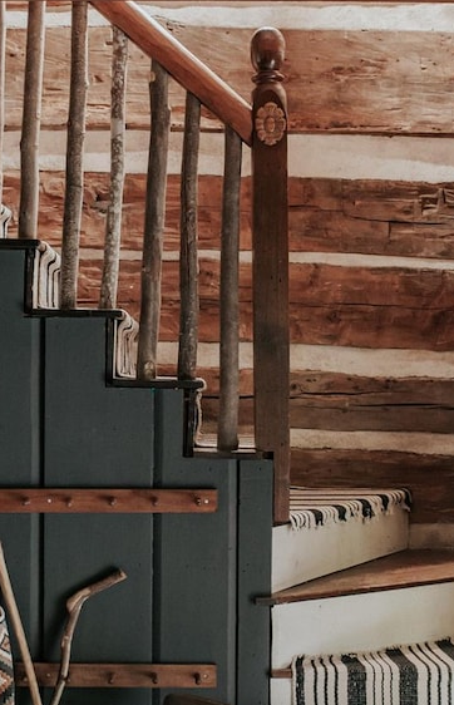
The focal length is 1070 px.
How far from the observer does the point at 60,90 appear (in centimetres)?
411

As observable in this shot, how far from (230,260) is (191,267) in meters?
0.11

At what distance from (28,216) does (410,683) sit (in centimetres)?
170

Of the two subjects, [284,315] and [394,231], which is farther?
[394,231]

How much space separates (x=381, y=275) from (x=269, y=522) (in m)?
1.40

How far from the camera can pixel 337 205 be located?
413 centimetres

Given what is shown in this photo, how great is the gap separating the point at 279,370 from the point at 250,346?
3.31 feet

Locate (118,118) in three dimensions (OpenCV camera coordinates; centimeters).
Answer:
(-31, -66, 308)

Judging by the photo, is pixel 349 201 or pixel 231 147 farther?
pixel 349 201

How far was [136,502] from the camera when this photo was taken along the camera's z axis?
3.04 m

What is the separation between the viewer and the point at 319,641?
10.1ft

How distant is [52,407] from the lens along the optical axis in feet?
10.1

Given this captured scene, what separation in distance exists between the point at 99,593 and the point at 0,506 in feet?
1.24

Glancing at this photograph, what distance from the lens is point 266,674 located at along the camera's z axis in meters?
3.04

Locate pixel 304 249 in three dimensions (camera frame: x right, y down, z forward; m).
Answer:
(0.30, -0.40, 4.12)

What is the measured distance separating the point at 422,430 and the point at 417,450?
8 centimetres

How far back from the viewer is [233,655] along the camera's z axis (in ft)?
10.0

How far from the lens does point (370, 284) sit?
4127mm

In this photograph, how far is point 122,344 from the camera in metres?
3.33

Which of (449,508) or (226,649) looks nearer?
(226,649)

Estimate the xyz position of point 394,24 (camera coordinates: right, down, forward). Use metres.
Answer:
(0.65, -1.27, 4.18)
